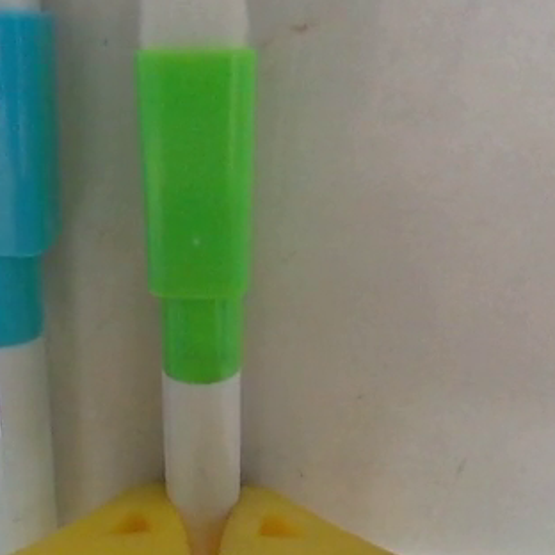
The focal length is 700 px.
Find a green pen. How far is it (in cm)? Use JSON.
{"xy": [194, 59], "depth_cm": 6.3}
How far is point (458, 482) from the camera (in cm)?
9.0
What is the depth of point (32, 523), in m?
0.088
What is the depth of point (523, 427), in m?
0.087
